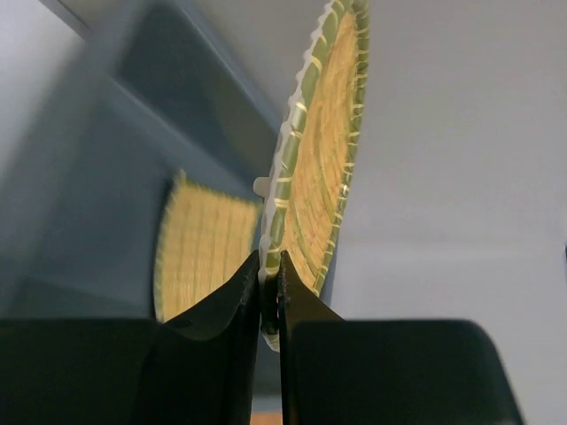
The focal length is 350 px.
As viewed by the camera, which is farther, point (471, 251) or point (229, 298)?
point (471, 251)

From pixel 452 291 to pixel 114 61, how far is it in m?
0.842

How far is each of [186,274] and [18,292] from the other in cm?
20.9

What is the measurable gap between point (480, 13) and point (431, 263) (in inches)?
27.33

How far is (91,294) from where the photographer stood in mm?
388

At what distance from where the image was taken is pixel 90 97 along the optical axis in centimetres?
24.2

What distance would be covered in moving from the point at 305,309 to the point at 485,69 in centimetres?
36.5

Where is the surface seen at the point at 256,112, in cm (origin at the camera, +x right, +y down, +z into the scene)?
(-3.4, -13.2, 44.3)

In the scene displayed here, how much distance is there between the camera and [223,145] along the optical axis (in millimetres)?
523

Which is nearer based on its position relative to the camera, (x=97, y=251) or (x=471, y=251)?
(x=97, y=251)

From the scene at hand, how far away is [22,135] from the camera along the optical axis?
33.2 cm

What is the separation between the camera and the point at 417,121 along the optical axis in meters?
0.440

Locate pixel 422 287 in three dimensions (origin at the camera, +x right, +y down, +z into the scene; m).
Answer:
(0.349, 0.180, 0.872)

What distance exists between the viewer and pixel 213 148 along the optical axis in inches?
20.93

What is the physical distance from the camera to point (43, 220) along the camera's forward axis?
0.347 m

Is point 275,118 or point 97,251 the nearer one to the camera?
point 97,251

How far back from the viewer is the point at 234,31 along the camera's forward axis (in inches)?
14.27

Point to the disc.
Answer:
(323, 150)
